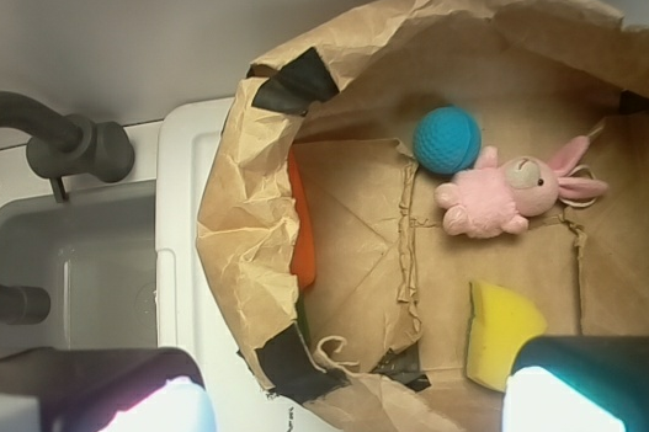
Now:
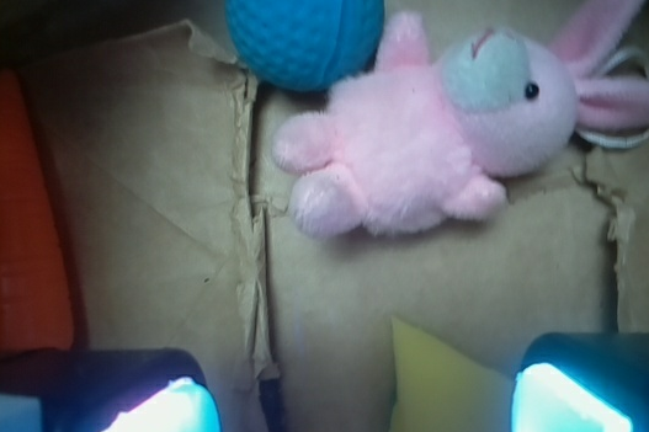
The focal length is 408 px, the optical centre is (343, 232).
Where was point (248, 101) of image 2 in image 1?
[412, 173]
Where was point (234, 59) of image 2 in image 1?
[411, 155]
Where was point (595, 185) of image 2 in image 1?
[569, 222]
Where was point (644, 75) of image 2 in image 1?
[590, 176]
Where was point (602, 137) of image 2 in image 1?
[571, 201]
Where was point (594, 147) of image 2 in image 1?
[567, 205]
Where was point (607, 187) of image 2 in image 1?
[574, 224]
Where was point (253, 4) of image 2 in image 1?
[432, 137]
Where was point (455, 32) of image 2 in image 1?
[506, 151]
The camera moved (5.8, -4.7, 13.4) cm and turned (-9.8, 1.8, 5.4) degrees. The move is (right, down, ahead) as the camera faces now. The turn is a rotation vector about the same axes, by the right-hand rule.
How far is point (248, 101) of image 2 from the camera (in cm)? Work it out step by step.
Same point in image 1: (412, 173)
Lens distortion: small
With the camera's turn undone = (412, 173) rotated by (9.8, -1.8, -5.4) degrees = (392, 94)
Shift in x = 392 - 248 = 144 px
Pixels from centre = 392 - 343 = 49 px
Depth = (focal length × move right - pixels from centre × move ahead) / shift = (408 × 5.8 - 49 × 13.4) / 144 = (2366.4 - 656.6) / 144 = 1709.8 / 144 = 11.9 cm
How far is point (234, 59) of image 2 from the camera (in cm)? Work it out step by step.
Same point in image 1: (411, 155)
Lens distortion: small
With the camera's turn undone = (411, 155) rotated by (9.8, -1.8, -5.4) degrees = (390, 74)
Shift in x = 390 - 234 = 156 px
Pixels from centre = 390 - 343 = 47 px
Depth = (focal length × move right - pixels from centre × move ahead) / shift = (408 × 5.8 - 47 × 13.4) / 156 = (2366.4 - 629.8) / 156 = 1736.6 / 156 = 11.1 cm
